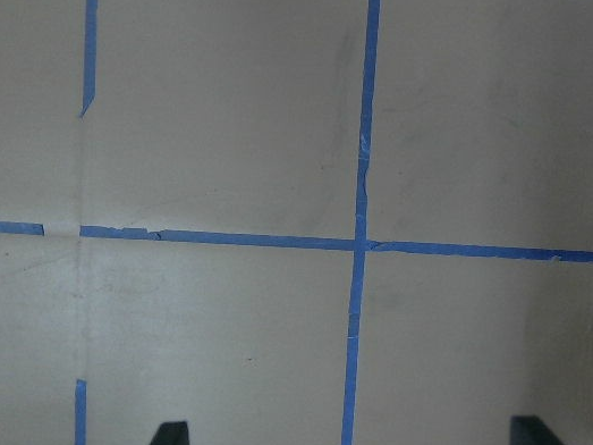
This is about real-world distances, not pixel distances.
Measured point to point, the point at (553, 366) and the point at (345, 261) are 21.5 centimetres apart.
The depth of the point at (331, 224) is 47.0 centimetres.
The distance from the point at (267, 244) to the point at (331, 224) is 6.0 centimetres.
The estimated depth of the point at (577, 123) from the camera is 46.1 centimetres.
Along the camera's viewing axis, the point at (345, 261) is 47.1 centimetres out.
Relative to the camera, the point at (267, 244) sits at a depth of 47.1 centimetres.
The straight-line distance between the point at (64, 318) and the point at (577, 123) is 49.0 centimetres.
